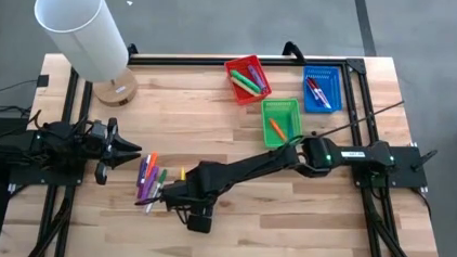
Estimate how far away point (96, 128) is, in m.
0.829
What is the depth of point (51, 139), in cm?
78.1
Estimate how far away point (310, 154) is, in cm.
76.5
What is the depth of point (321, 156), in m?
0.752
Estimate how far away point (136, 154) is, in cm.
88.3
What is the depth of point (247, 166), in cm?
74.5
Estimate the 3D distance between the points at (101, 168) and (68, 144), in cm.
9.4
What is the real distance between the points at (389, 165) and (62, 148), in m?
0.815
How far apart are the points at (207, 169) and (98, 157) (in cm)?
29.5
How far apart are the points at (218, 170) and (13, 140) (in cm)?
51.9
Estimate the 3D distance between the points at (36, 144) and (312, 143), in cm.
66.0
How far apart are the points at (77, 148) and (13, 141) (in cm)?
16.0
